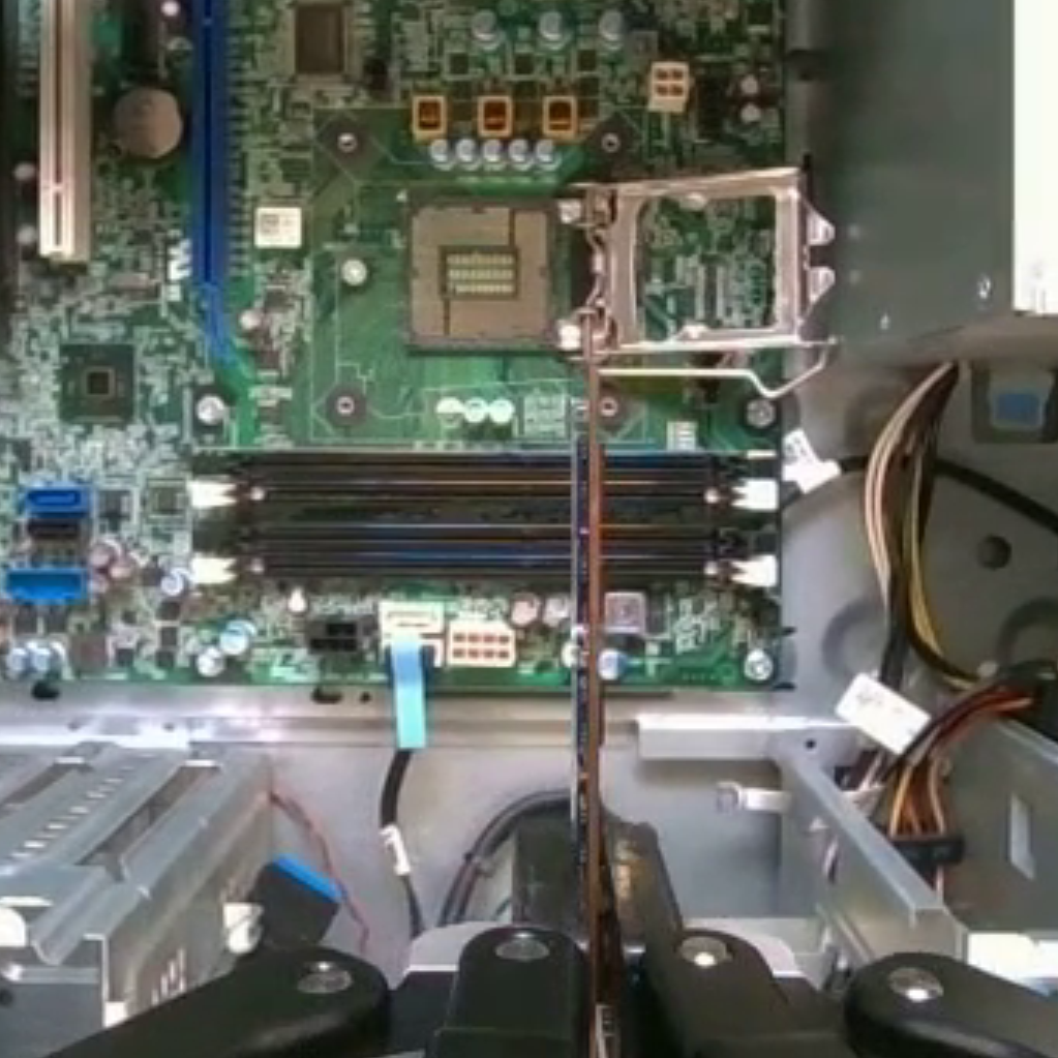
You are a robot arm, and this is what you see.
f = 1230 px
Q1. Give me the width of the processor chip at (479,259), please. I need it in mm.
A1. Something like 40 mm.

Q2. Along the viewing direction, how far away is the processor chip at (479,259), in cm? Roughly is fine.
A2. That's 35 cm.

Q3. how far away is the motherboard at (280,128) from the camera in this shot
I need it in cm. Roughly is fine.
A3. It's about 35 cm away.

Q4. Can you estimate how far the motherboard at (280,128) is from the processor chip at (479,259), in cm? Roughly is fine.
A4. They're about 7 cm apart.

